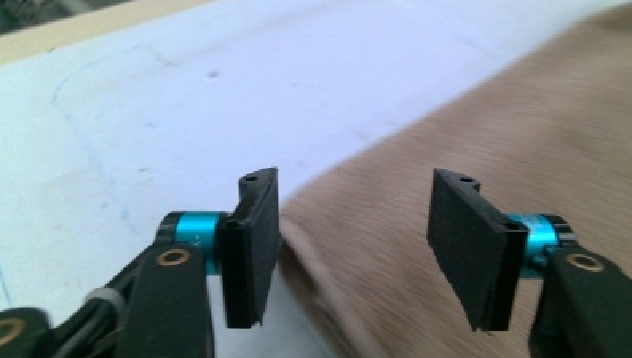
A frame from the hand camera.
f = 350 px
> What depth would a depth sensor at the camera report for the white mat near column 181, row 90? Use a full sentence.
From the viewpoint of this photo, the white mat near column 181, row 90 is 22.9 centimetres away.
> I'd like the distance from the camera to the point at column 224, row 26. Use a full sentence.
The image puts the point at column 224, row 26 at a depth of 28.1 centimetres.
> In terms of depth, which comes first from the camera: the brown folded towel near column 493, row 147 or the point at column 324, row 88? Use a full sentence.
In the depth comparison of the brown folded towel near column 493, row 147 and the point at column 324, row 88, the closer one is the brown folded towel near column 493, row 147.
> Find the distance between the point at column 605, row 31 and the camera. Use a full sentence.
The distance from the camera to the point at column 605, row 31 comes out to 26.8 centimetres.
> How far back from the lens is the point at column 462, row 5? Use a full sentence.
The distance between the lens and the point at column 462, row 5 is 33.3 centimetres.
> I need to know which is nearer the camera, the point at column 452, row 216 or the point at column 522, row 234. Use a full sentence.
From the camera's viewpoint, the closer of the point at column 452, row 216 and the point at column 522, row 234 is the point at column 522, row 234.
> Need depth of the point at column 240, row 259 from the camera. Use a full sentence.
Measured from the camera, the point at column 240, row 259 is 7.5 centimetres away.
